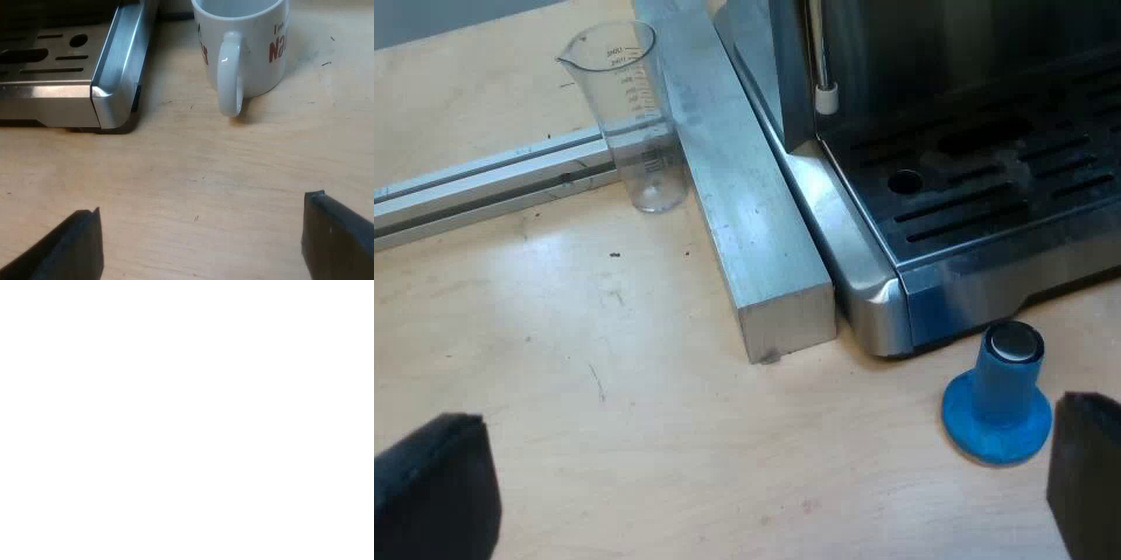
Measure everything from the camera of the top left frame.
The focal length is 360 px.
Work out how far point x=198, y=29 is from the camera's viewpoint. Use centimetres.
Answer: ~30.9 centimetres.
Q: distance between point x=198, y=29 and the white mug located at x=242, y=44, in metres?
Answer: ~0.045 metres.
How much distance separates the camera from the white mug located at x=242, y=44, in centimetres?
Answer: ~28.8 centimetres.
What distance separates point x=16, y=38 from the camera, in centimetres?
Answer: ~37.2 centimetres.
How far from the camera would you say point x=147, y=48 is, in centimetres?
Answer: ~38.7 centimetres.
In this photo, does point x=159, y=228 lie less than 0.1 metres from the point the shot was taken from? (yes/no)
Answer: No.
